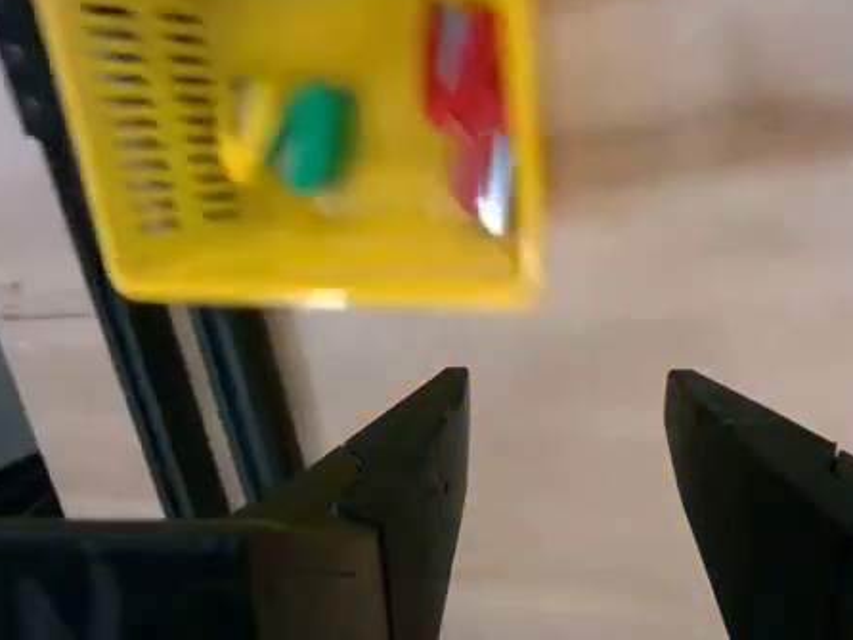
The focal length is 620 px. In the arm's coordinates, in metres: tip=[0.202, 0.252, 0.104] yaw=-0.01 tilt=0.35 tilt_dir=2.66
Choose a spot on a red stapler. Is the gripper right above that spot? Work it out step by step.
Red stapler: pixel (465, 100)
Going straight down, the gripper lands at: (638, 306)
Offset right in the image ≈ -0.051 m
Offset up in the image ≈ 0.063 m
Image right, in the arm's axes = (cos(yaw), sin(yaw)) = (cos(-0.01), sin(-0.01)) = (1.000, -0.010)
Image up, in the arm's axes = (-sin(yaw), cos(yaw)) = (0.010, 1.000)
Move = offset right × image right + offset up × image up = -0.051 × (1.000, -0.010) + 0.063 × (0.010, 1.000) = (-0.050, 0.064) m
Target = tip + move = (0.202, 0.252) + (-0.050, 0.064) = (0.152, 0.316) m
Length of the move = √((-0.050)² + 0.064²) = 0.081 m
Lined up (within 0.02 m)? 0.081 ≥ 0.02, so no
